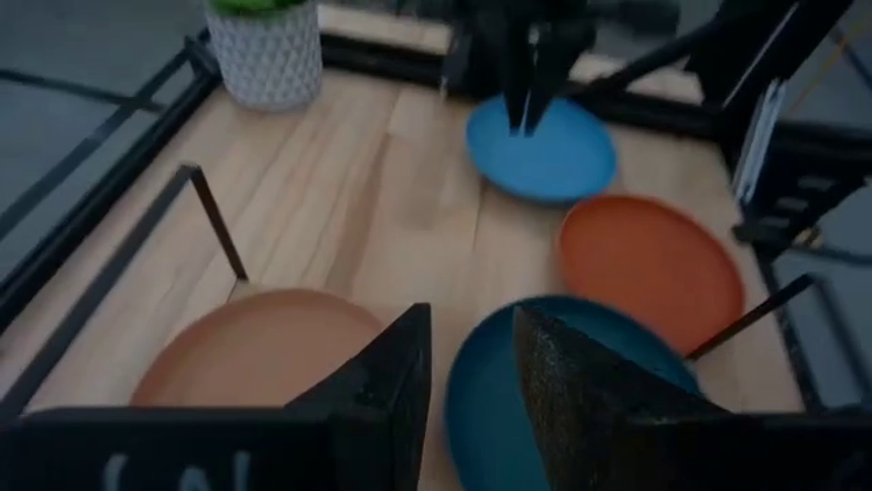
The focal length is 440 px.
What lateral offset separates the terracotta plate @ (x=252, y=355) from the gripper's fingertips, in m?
0.152 left
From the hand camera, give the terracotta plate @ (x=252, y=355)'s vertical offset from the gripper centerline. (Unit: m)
0.134 down
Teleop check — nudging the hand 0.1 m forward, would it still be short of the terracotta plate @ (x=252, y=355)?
yep
